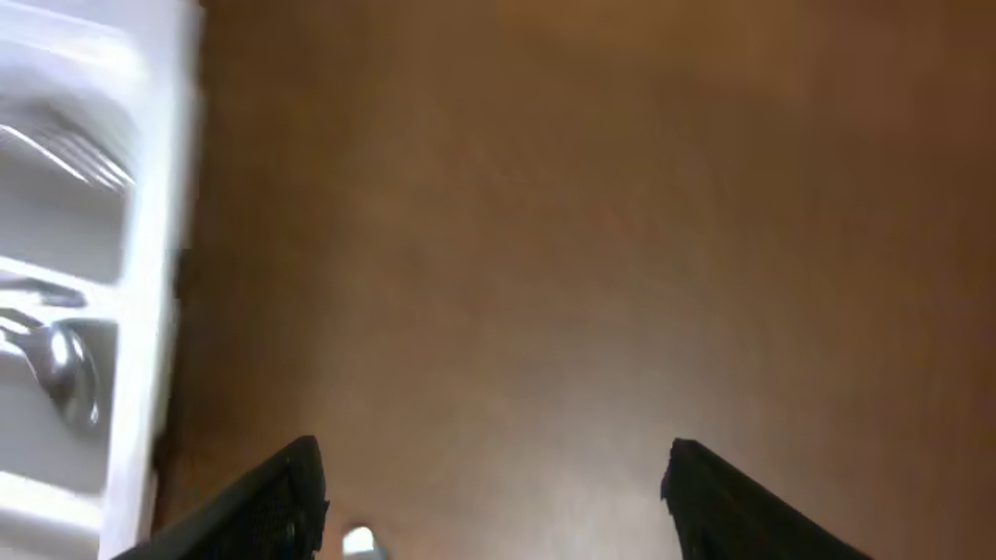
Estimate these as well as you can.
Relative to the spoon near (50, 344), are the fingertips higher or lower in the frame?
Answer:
Lower.
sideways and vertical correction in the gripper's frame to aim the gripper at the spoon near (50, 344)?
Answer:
Left: 23.7 cm; down: 7.2 cm.
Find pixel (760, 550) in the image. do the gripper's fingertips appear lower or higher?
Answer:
Higher.
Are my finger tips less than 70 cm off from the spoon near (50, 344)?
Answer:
Yes.
